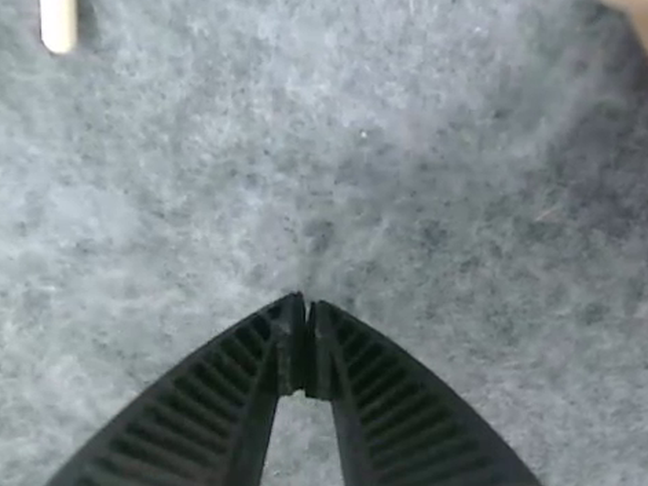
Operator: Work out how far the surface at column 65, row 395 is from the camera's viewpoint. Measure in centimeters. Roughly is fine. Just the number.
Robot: 14
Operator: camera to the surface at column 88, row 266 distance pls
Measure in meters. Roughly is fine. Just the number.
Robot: 0.13
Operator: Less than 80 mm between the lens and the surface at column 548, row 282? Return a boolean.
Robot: false
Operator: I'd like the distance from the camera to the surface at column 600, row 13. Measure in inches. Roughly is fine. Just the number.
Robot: 4
